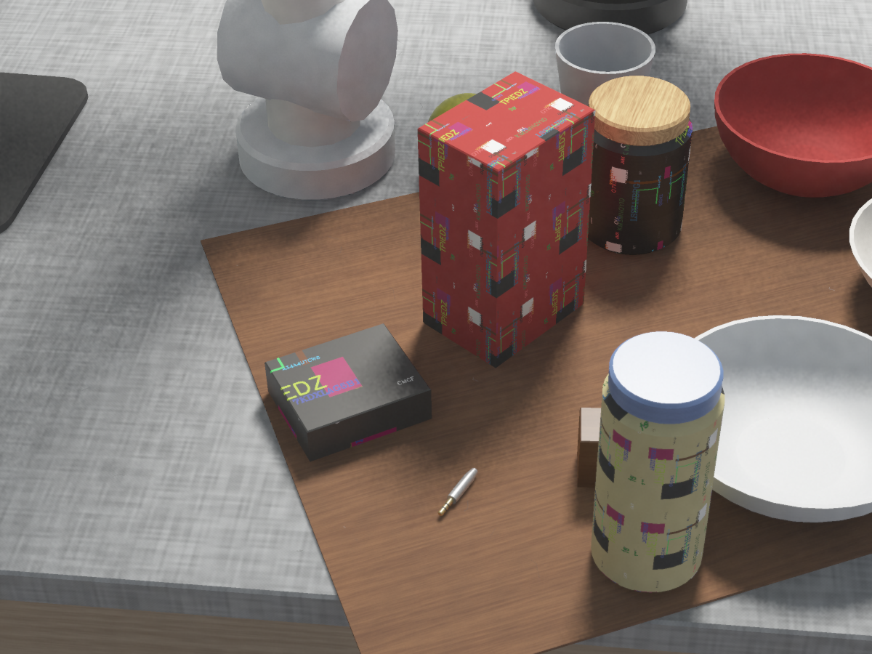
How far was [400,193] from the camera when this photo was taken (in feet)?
3.957

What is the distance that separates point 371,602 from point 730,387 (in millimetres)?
282

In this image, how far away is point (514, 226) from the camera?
985mm

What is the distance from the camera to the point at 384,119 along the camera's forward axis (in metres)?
1.222

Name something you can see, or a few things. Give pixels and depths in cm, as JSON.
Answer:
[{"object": "bowl", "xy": [795, 418], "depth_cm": 100.3}]

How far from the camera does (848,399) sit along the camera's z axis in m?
1.004

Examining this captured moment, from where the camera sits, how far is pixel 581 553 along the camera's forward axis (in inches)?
36.44

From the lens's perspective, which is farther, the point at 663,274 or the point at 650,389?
the point at 663,274

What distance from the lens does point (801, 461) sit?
0.974m

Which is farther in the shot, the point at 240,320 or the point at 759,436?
the point at 240,320

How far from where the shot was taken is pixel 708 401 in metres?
0.808

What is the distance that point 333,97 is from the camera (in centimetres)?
113.5

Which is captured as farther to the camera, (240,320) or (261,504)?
(240,320)

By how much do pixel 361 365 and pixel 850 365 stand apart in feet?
1.043

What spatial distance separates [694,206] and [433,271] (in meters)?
0.248

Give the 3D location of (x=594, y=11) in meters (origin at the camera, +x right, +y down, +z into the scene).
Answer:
(0.139, -0.276, 1.357)

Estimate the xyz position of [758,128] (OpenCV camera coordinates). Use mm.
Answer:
(257, -158, 1238)

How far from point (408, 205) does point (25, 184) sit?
299 mm
